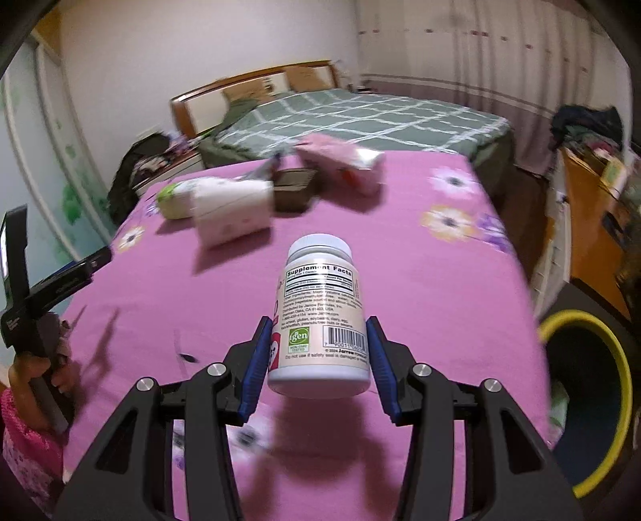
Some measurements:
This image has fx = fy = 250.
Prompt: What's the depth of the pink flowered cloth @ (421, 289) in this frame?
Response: Close to 190 mm.

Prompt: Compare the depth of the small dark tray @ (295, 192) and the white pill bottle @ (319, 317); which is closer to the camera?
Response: The nearer one is the white pill bottle.

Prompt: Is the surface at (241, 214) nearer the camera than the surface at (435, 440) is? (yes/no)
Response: no

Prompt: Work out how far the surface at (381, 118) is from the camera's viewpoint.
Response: I'd say 1260 mm.

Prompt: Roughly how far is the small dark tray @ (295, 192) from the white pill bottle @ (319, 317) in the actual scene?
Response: Straight line: 210 mm.

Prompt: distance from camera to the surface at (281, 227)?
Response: It's 279 mm away.

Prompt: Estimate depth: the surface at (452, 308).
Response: Depth: 172 mm.

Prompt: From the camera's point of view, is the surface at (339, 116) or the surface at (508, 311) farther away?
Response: The surface at (339, 116) is the farther one.

